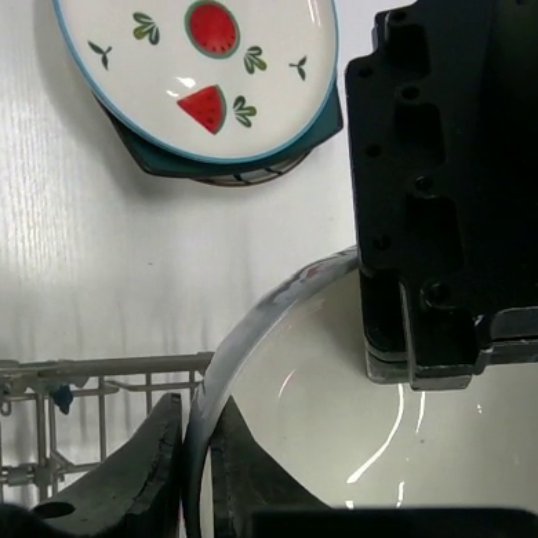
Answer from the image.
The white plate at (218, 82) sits 28.8 centimeters from the gripper's fingertips.
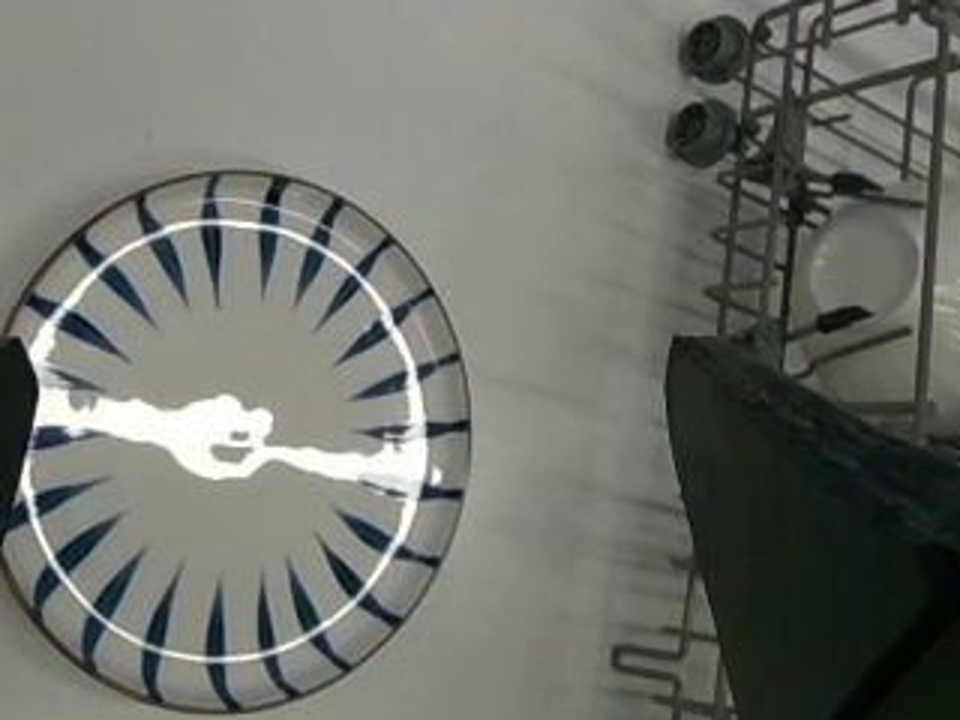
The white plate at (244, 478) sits 31.5 centimeters from the gripper's fingertips.
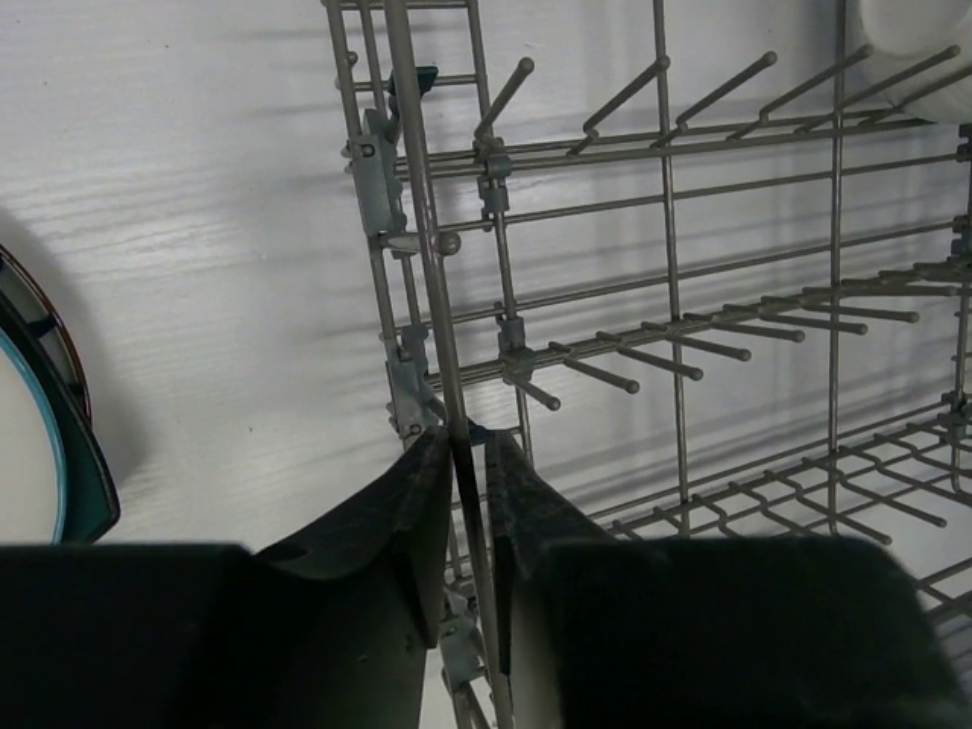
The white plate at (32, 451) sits 18.1 centimeters from the gripper's fingertips.
